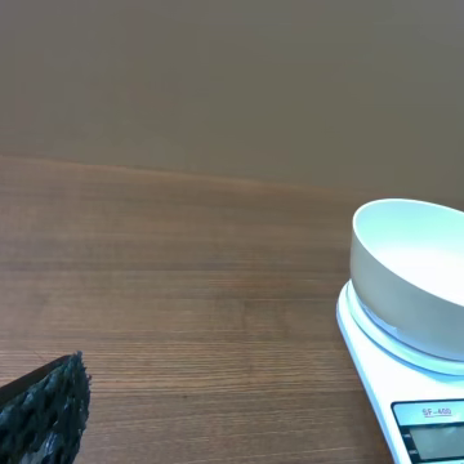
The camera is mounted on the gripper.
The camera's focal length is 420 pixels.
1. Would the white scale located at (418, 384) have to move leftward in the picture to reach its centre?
Yes.
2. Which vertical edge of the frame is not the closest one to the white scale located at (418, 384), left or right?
Left.
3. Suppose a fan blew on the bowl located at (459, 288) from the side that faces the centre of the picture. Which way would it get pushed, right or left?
Right.
